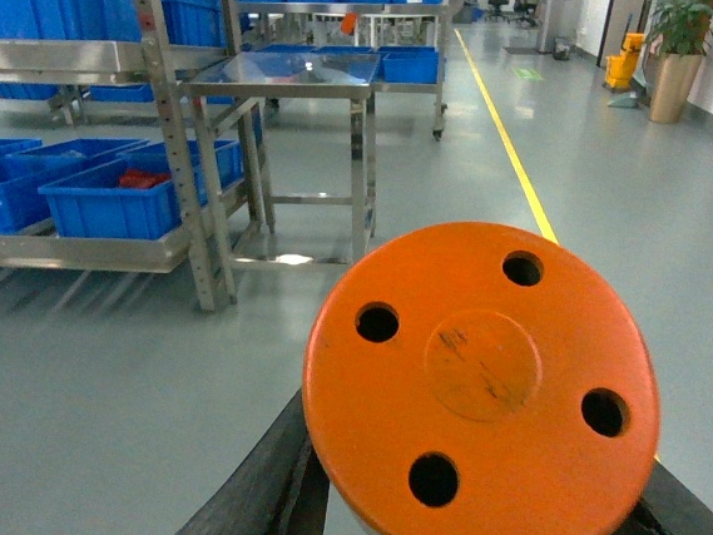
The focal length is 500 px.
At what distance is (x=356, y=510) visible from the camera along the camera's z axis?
0.064 m

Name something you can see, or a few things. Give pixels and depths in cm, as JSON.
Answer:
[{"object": "orange cap", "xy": [481, 390], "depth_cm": 6.3}]

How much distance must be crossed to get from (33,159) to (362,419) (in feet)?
7.382

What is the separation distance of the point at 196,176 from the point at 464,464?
1.839 meters

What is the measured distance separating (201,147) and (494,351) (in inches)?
63.48

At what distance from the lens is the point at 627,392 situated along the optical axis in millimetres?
62

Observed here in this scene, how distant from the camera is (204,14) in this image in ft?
5.921

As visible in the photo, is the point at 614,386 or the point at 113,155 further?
the point at 113,155

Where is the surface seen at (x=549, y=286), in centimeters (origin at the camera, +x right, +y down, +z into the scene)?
(2.6, 0.3, 6.5)

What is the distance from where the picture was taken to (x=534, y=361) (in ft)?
0.209

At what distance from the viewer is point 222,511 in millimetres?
66

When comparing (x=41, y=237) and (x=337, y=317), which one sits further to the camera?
(x=41, y=237)

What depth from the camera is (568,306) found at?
0.213 ft

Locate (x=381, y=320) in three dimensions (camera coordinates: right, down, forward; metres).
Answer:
(0.004, 0.007, 0.069)

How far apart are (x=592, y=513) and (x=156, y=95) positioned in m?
1.540

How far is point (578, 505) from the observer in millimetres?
60

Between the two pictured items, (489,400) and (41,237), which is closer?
(489,400)

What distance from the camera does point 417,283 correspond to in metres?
0.067
